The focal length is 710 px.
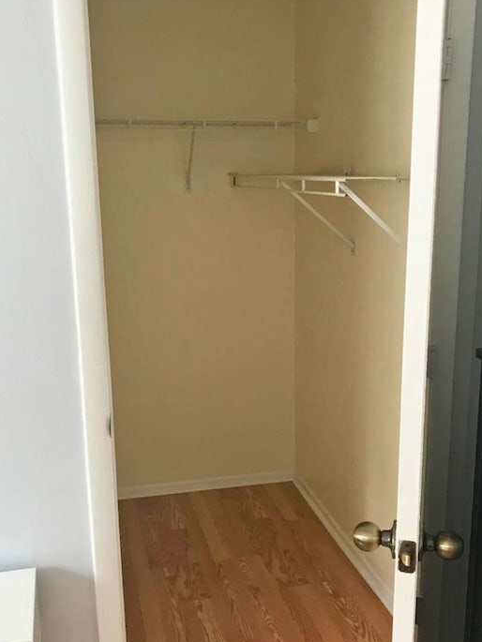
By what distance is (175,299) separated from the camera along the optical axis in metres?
3.34

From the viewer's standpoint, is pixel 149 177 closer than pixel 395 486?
No

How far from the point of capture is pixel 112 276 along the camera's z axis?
3.24 metres

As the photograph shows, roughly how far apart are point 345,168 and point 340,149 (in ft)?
0.34

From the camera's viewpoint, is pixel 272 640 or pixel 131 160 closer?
pixel 272 640

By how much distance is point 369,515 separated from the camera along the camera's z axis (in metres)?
2.65

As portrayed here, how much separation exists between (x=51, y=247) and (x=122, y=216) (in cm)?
154

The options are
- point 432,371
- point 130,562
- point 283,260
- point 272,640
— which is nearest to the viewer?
point 432,371

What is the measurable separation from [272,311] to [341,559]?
1.21m

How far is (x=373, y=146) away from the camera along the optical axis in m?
2.47

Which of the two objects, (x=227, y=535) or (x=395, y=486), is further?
(x=227, y=535)

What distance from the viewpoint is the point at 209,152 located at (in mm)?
3262

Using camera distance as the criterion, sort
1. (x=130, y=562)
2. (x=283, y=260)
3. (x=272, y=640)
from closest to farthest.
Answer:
1. (x=272, y=640)
2. (x=130, y=562)
3. (x=283, y=260)

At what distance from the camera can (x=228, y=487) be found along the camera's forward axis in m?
3.55

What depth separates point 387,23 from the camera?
232cm

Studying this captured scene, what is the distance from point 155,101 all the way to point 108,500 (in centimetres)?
197

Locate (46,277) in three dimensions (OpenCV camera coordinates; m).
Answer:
(-0.47, -0.10, 1.71)

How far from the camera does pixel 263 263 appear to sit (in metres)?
3.41

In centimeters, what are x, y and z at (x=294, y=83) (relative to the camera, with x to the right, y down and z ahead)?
(25, -110, 328)

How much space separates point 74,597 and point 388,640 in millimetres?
1118

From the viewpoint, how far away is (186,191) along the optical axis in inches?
128

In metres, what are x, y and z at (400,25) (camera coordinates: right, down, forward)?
(0.50, -0.93, 2.23)

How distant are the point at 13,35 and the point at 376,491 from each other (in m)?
1.90
